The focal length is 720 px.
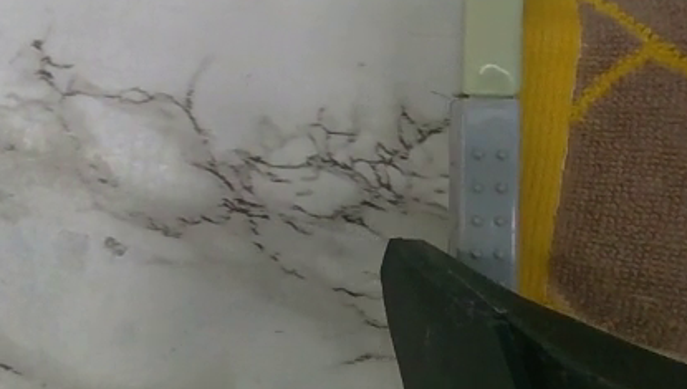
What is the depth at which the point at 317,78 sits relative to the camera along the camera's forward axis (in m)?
0.222

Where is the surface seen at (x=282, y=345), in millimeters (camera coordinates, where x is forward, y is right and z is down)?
(227, -20, 47)

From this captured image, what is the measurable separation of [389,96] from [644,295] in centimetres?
9.6

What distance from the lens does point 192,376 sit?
0.743 ft

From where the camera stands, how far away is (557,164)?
0.506ft

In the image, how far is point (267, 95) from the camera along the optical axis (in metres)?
0.221

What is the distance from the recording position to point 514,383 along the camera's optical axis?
0.094 meters

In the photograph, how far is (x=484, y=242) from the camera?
135 mm

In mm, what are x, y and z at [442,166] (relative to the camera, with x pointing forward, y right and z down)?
(225, 29, -9)

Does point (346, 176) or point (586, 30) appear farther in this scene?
point (346, 176)

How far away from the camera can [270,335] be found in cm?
22.6

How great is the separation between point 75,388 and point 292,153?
104 millimetres

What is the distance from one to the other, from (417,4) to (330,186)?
6.1cm

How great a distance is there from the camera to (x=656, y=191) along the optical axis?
0.153 metres

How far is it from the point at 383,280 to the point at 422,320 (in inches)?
1.20

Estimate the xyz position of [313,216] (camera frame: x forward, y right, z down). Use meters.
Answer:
(0.225, -0.010, 0.007)

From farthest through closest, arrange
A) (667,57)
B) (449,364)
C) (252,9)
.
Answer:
1. (252,9)
2. (667,57)
3. (449,364)

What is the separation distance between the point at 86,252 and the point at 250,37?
8.6 cm

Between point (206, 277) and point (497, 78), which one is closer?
point (497, 78)

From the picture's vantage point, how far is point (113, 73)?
219 millimetres

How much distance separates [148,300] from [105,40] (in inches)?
3.32

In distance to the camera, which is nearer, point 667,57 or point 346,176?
point 667,57

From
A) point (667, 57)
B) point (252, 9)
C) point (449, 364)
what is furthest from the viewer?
point (252, 9)
